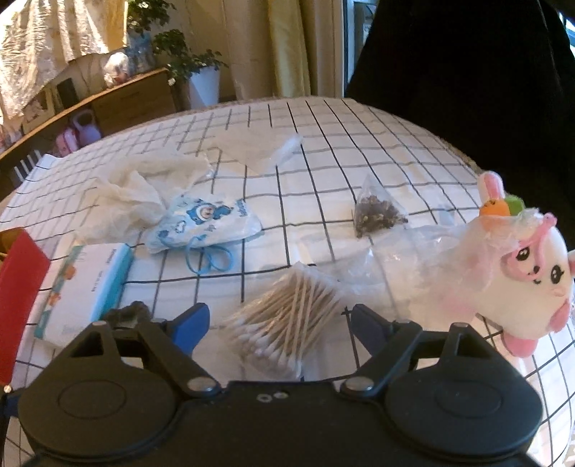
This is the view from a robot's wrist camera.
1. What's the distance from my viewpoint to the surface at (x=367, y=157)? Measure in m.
I'd say 0.315m.
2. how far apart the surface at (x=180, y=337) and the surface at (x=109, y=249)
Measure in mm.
My estimate is 170mm.
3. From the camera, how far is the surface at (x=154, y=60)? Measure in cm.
Its depth is about 128.0cm.
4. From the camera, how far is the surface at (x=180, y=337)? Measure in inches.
Roughly 3.9in from the viewpoint.
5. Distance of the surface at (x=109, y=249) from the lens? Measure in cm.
21.3cm, roughly.
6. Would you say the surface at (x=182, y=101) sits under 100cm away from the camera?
no
